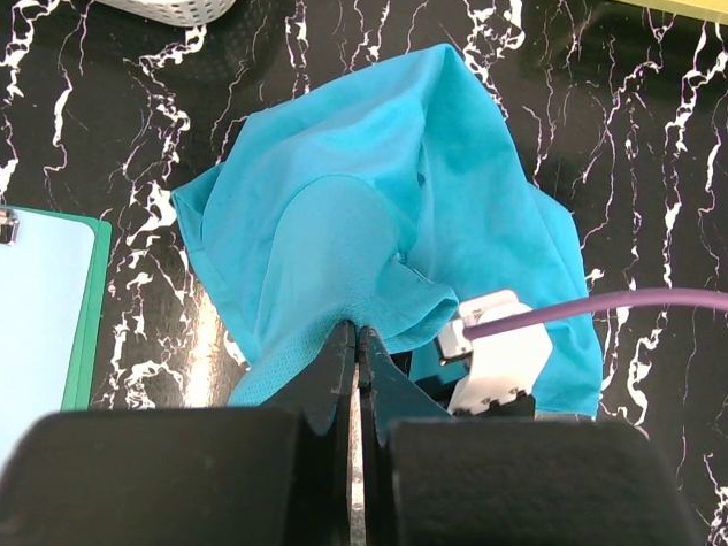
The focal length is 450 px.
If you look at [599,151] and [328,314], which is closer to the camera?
[328,314]

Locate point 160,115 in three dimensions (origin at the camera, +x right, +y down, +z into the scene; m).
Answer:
(-0.173, -0.134, 0.381)

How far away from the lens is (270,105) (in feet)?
1.283

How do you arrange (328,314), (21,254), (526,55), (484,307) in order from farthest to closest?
(526,55) → (21,254) → (484,307) → (328,314)

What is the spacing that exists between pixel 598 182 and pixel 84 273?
1.551 ft

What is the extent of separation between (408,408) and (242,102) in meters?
0.372

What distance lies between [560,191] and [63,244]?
0.444 meters

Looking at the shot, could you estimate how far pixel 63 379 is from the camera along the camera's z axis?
373 mm

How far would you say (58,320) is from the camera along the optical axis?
37.1 centimetres

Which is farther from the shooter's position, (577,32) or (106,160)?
(577,32)

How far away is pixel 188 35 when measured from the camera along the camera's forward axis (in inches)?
15.06

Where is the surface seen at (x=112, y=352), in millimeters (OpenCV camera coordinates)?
(-215, 68, 380)

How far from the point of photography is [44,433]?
3.3 centimetres

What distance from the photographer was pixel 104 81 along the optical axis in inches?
14.75

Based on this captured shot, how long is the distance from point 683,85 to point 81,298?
1.950ft

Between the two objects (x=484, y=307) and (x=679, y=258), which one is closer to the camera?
(x=484, y=307)

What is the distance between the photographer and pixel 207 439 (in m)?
0.033

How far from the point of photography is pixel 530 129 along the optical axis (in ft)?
1.381

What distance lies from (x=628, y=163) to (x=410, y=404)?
451 millimetres

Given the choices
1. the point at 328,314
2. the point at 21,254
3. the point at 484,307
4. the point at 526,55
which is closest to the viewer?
the point at 328,314

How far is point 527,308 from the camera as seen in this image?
0.838ft

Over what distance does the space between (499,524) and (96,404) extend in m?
0.434

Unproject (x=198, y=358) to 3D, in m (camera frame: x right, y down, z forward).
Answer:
(-0.144, 0.074, 0.389)
